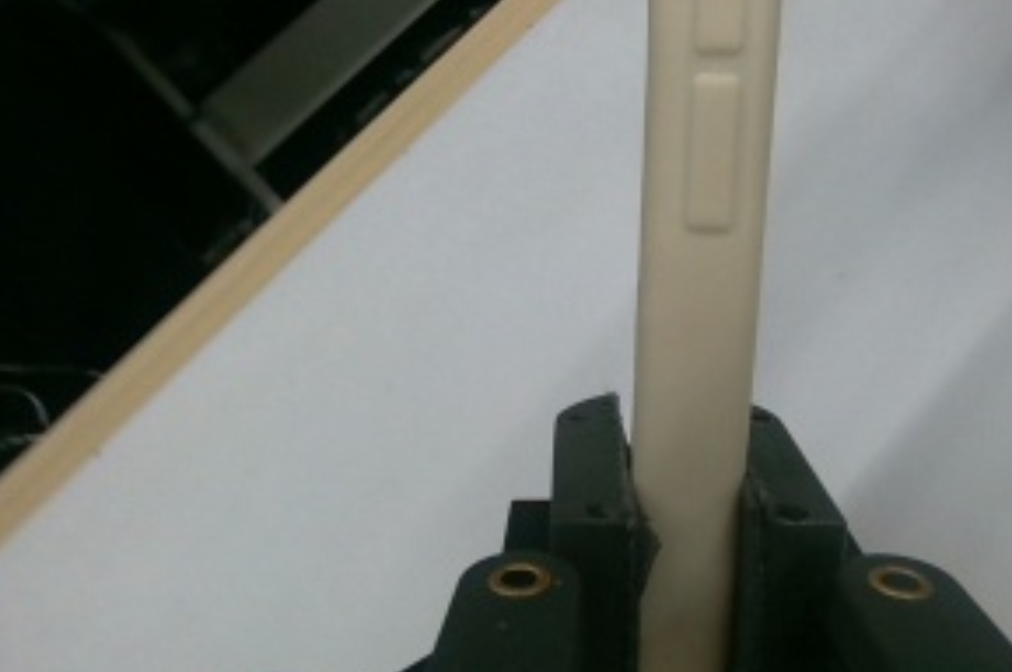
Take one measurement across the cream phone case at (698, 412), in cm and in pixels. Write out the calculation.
Physical span ≈ 1.2 cm
Edge pixels: (635, 410), (747, 414)
Span in the image = √((747 - 635)² + (414 - 410)²) = 112 px
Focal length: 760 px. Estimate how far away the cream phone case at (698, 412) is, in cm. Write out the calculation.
Depth = focal length · physical span / span in the image = 760 · 1.2 / 112 = 8.1 cm
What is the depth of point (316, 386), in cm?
30.0
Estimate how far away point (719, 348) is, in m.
0.078
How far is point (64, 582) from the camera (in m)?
0.297
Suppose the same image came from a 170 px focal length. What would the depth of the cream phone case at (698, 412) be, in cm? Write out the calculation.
Depth = focal length · physical span / span in the image = 170 · 1.2 / 112 = 1.8 cm
